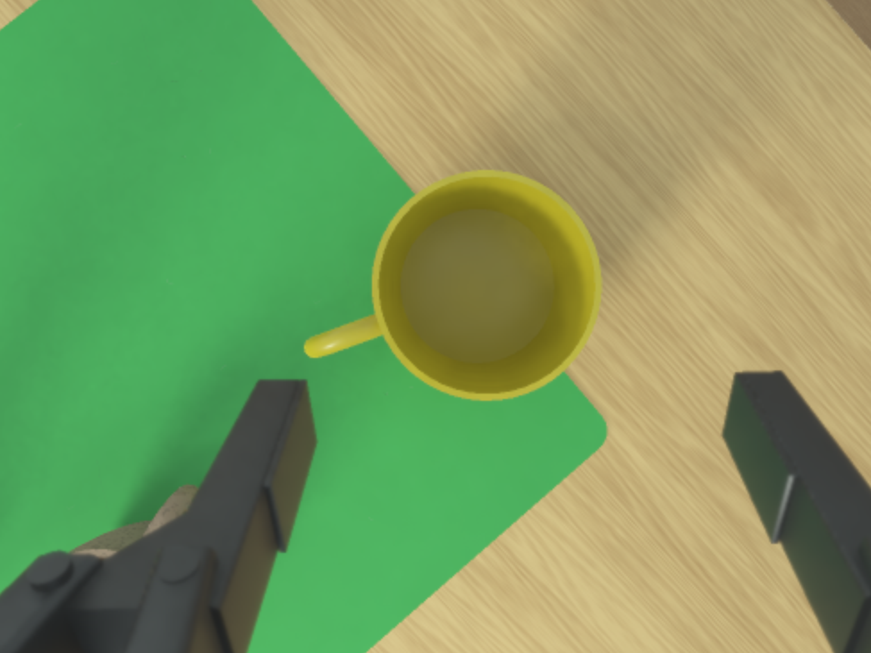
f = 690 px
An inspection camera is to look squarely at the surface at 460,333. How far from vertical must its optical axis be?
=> 0°
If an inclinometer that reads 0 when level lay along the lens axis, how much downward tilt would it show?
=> 87°
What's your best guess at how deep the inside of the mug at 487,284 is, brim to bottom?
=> 8 centimeters
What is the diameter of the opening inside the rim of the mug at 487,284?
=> 9 centimeters
